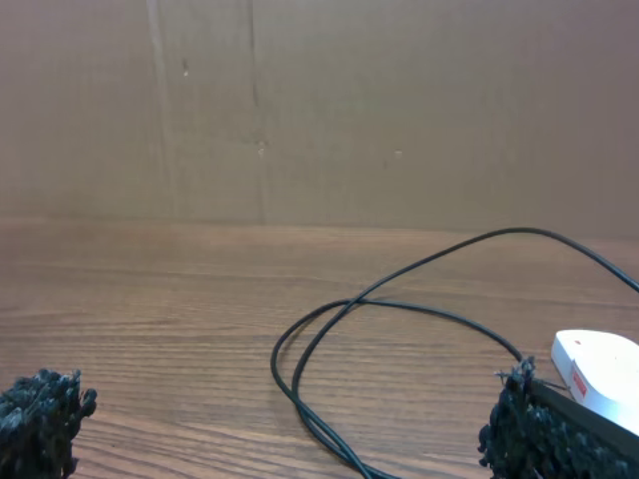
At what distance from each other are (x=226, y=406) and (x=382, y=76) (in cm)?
43.2

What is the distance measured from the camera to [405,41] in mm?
536

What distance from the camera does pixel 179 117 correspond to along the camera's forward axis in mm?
610

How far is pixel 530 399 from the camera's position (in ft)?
0.283

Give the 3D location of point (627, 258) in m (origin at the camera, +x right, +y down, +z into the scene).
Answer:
(0.370, 0.023, 0.541)

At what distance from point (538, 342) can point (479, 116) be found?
0.296 meters

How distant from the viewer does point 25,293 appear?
0.483 meters

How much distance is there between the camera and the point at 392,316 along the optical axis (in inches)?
17.20

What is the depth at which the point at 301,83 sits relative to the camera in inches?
22.48

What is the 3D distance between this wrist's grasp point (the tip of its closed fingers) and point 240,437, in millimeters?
242

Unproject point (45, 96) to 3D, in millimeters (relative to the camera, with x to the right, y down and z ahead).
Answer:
(-415, -217, 623)

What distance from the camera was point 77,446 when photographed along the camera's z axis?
0.971ft

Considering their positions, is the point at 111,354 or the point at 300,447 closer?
the point at 300,447

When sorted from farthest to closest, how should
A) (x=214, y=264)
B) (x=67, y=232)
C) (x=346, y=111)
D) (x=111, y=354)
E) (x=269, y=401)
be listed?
(x=67, y=232) → (x=346, y=111) → (x=214, y=264) → (x=111, y=354) → (x=269, y=401)

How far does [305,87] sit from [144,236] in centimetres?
31.5

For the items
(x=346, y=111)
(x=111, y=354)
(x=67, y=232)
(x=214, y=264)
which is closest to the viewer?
(x=111, y=354)

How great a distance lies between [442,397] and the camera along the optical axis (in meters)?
0.340

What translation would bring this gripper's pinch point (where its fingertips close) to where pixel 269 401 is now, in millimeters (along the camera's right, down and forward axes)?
(-33, 92, 241)

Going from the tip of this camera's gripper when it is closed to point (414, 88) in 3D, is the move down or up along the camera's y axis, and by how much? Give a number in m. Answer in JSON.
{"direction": "up", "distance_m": 0.227}

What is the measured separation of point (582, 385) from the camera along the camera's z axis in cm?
29.5

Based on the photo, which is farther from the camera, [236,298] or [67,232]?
[67,232]

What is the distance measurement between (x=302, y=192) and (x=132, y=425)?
397 mm

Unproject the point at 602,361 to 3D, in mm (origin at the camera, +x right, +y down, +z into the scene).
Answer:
(189, 81, 300)

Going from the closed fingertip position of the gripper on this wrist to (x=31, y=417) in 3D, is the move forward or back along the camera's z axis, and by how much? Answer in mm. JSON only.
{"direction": "back", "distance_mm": 21}

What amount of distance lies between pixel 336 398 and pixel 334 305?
12.7 cm

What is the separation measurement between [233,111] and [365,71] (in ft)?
0.613

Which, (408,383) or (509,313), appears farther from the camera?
(509,313)
